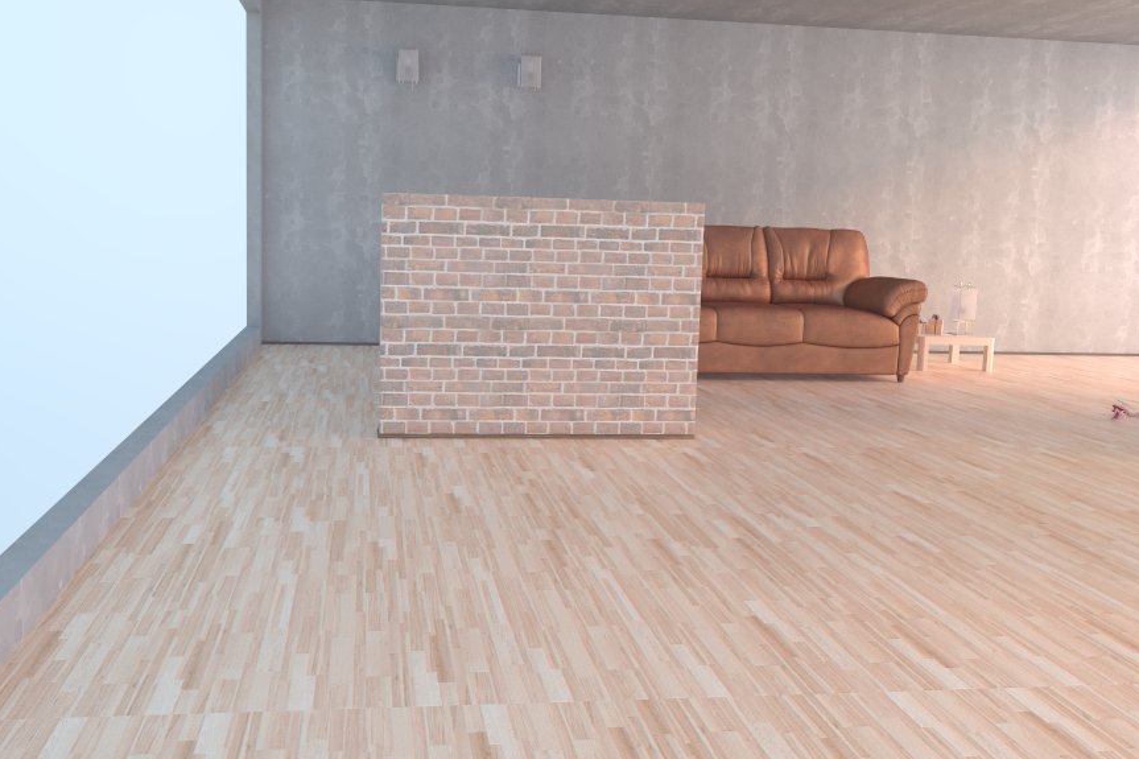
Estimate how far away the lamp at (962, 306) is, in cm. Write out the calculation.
Endpoints: (961, 284), (958, 333)
Real size ≈ 35.2 cm
Size in the image = sqrt((961 - 958)^2 + (333 - 284)^2) = 49 px
Focal length ≈ 1170 px
Depth = focal length * real size / size in the image = 1170 * 35.2 / 49 = 840.5 cm
